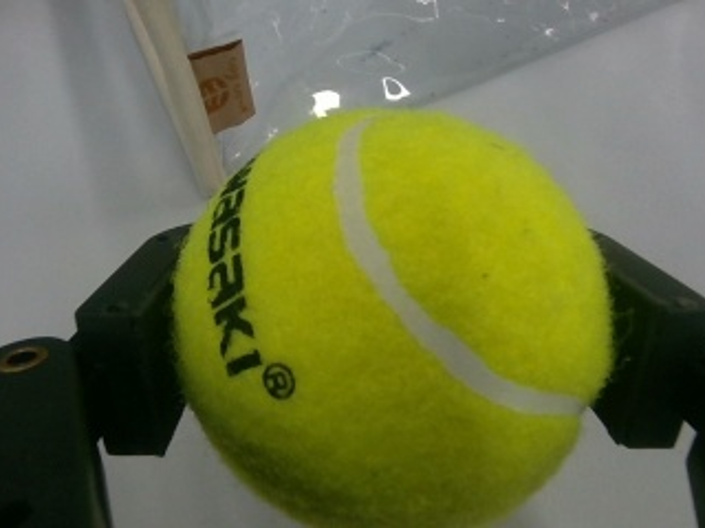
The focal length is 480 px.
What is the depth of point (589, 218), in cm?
16.7
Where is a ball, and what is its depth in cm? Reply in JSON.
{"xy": [391, 320], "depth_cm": 5.9}
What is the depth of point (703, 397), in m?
0.072
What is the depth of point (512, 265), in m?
0.062
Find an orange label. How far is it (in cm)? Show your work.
Position in the image: (225, 86)
Opposite edges: (202, 94), (248, 79)
Apparent size = sqrt((248 - 202)^2 + (94 - 79)^2) = 48 px
Physical size ≈ 1.5 cm
Distance from the camera = focal length * physical size / apparent size = 480 * 1.5 / 48 = 15.0 cm
